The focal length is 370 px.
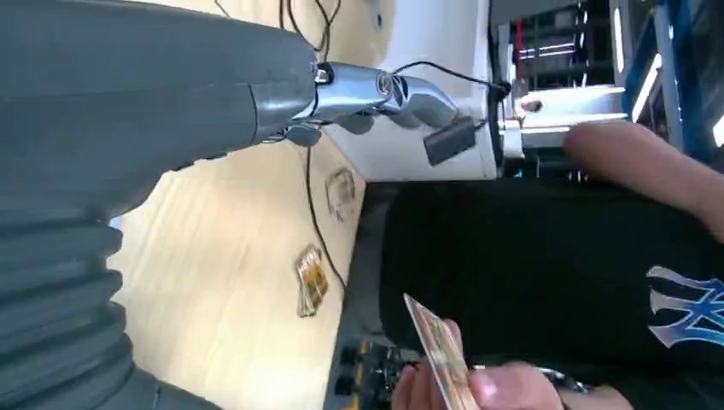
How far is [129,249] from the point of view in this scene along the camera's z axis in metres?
0.31

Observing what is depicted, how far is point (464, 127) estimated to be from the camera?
0.49 meters

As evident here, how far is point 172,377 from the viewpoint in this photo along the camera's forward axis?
35.0 cm

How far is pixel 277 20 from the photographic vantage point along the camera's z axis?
19.12 inches

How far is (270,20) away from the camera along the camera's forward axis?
18.59 inches

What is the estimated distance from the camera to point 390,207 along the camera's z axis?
73.2 cm
